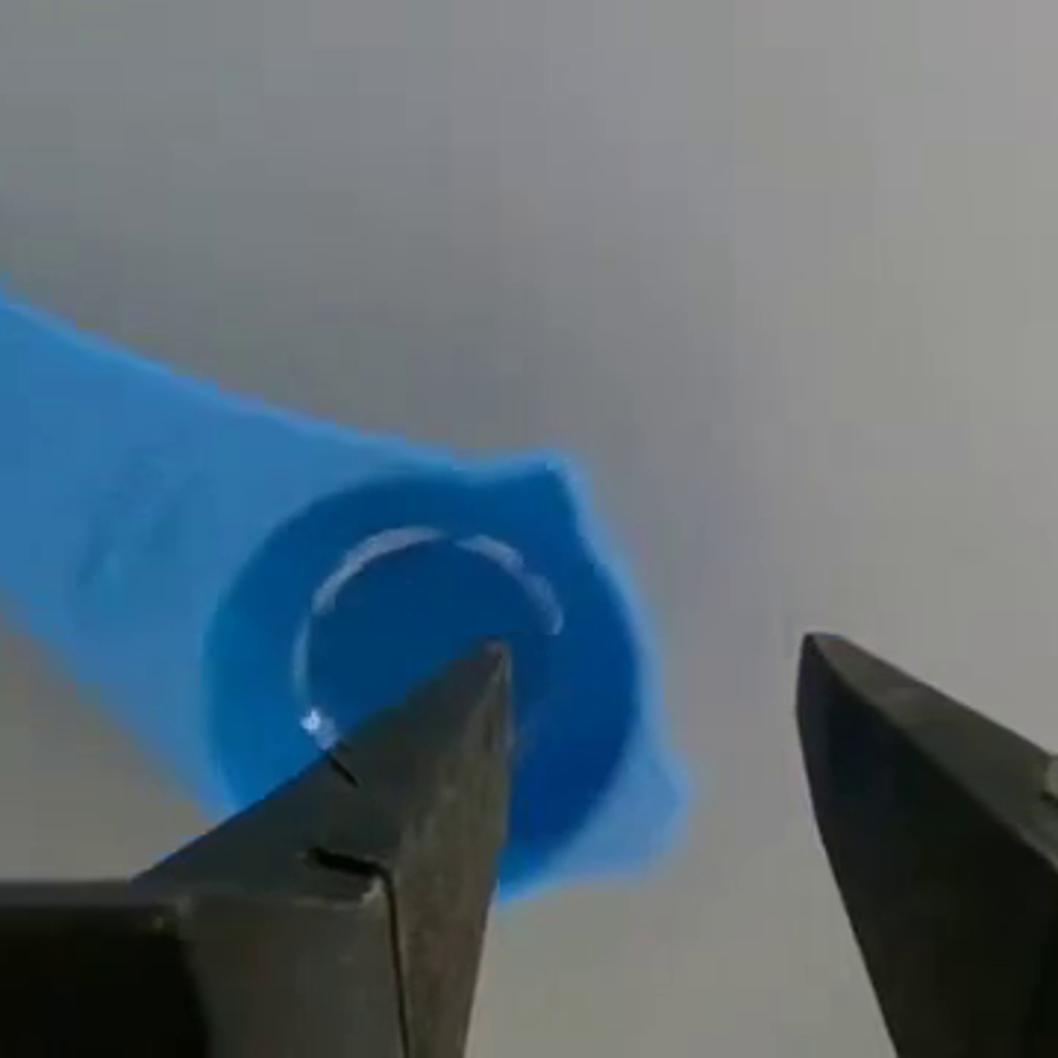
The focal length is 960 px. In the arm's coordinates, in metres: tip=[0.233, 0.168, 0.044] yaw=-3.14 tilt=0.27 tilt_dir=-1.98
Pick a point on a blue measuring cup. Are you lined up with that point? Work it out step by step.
Blue measuring cup: at (362, 662)
Spot straight below the gripper: (620, 609)
Offset right in the image ≈ -0.041 m
Offset up in the image ≈ -0.006 m
Image right, in the arm's axes = (cos(yaw), sin(yaw)) = (cos(-3.14), sin(-3.14)) = (-1.000, -0.002)
Image up, in the arm's axes = (-sin(yaw), cos(yaw)) = (0.002, -1.000)
Move = offset right × image right + offset up × image up = -0.041 × (-1.000, -0.002) + (-0.006) × (0.002, -1.000) = (0.041, 0.006) m
New position = tip + move = (0.233, 0.168) + (0.041, 0.006) = (0.274, 0.174) m
Distance to move = √(0.041² + 0.006²) = 0.041 m
Lined up (within 0.02 m)? 0.041 ≥ 0.02, so no
